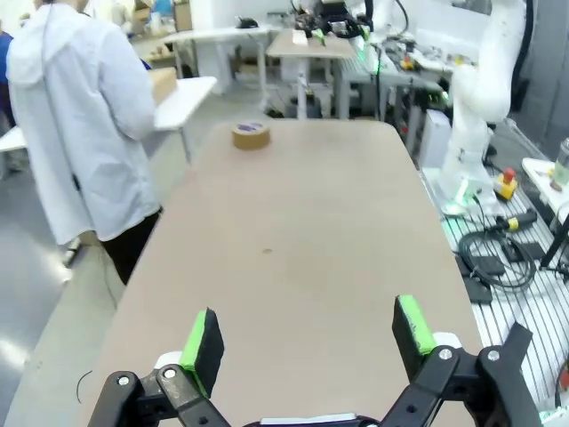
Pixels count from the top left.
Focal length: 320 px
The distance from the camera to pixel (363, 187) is 28.7 in.
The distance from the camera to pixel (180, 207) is 26.2 in.
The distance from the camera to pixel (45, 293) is 57.1 in.
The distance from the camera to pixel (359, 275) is 21.3 in.
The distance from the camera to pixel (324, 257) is 22.5 in.
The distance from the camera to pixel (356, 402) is 14.9 in.
